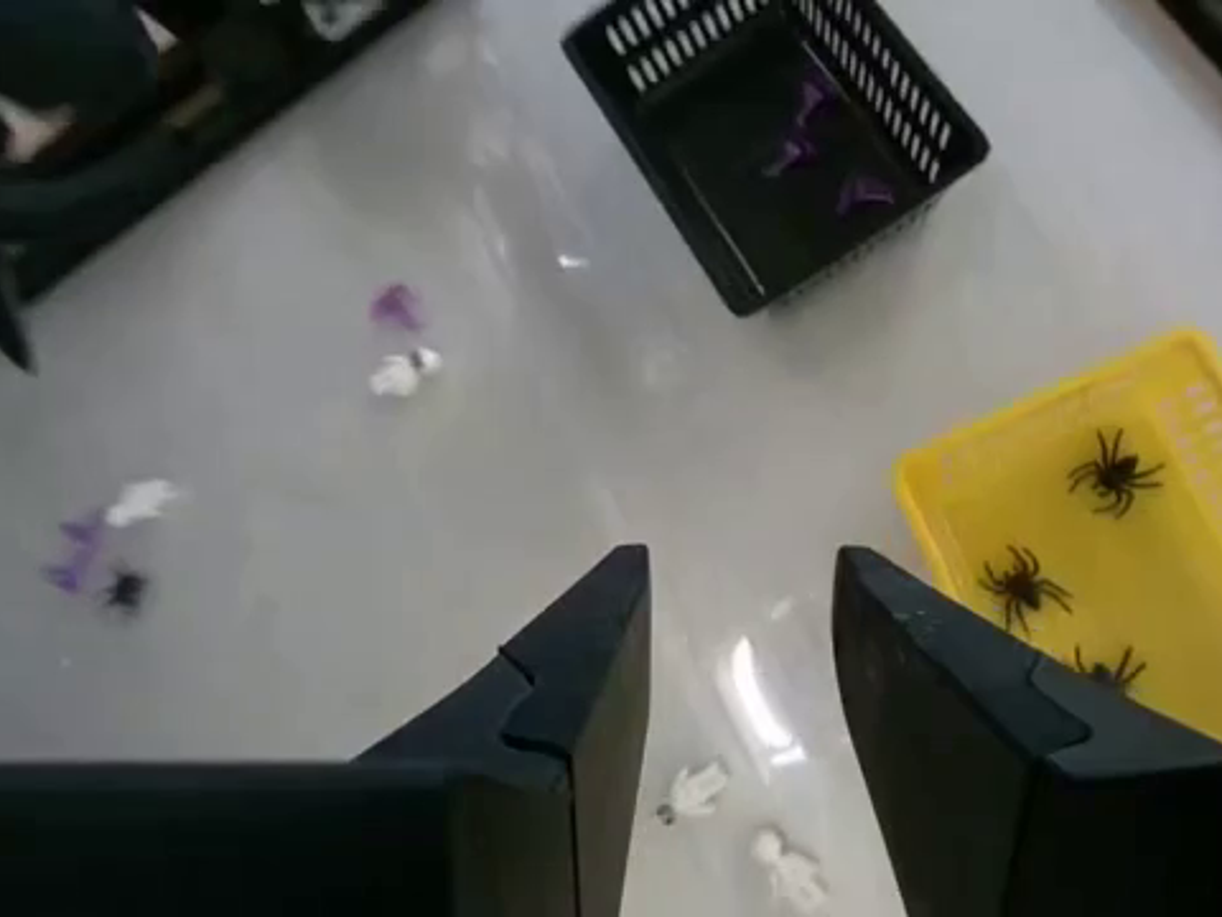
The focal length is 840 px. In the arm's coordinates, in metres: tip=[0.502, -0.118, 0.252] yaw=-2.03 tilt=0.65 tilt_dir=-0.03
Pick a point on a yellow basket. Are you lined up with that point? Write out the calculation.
Yellow basket: at (1172, 561)
Where the gripper would land if it went straight down: (893, 632)
Error right in the picture: about 0.103 m
Error up in the picture: about 0.025 m
Picture right, in the arm's axes = (cos(yaw), sin(yaw)) = (cos(-2.03), sin(-2.03)) = (-0.443, -0.896)
Picture up, in the arm's axes = (-sin(yaw), cos(yaw)) = (0.896, -0.443)
Move = error right * picture right + error up * picture up = 0.103 * (-0.443, -0.896) + 0.025 * (0.896, -0.443) = (-0.023, -0.103) m
New position = tip + move = (0.502, -0.118) + (-0.023, -0.103) = (0.479, -0.221) m
Length of the move = sqrt((-0.023)^2 + (-0.103)^2) = 0.106 m
Lined up (within 0.02 m)? 0.106 >= 0.02, so no
